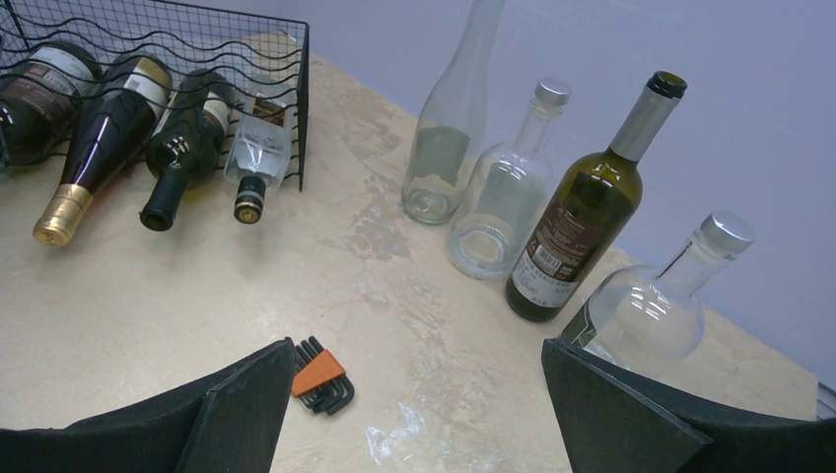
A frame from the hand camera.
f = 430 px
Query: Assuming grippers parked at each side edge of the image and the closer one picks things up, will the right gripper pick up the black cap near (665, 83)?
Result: yes
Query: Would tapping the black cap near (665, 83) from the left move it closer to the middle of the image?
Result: no
